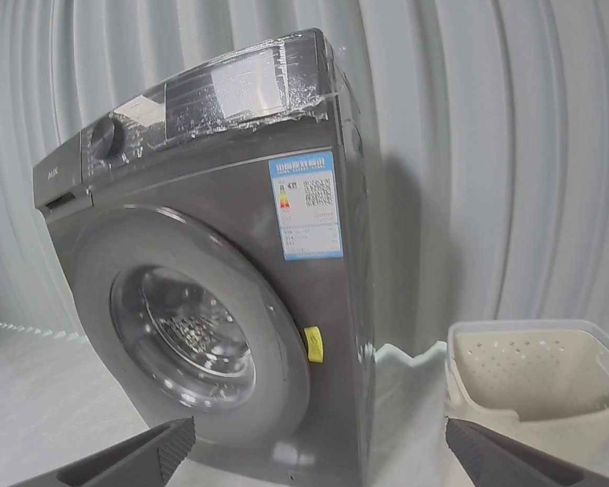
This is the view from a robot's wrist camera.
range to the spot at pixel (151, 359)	48.6 centimeters.
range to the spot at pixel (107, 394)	90.0 centimeters.
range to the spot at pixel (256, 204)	29.7 centimeters.
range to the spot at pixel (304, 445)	41.9 centimeters.
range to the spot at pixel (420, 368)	84.7 centimeters.
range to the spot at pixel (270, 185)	28.6 centimeters.
